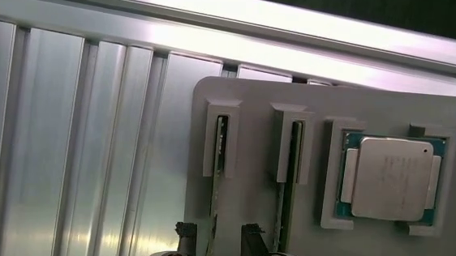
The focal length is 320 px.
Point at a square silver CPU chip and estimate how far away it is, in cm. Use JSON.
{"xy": [393, 165], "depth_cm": 16.1}
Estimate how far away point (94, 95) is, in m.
0.180
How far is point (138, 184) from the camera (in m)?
0.185
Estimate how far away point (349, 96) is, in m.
0.173
